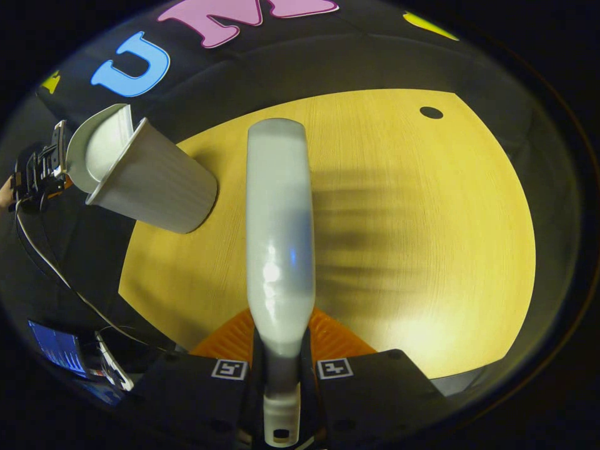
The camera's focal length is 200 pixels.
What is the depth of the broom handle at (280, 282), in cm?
10.4
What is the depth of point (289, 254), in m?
0.097
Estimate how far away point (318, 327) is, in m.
0.104
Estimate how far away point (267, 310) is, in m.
0.095
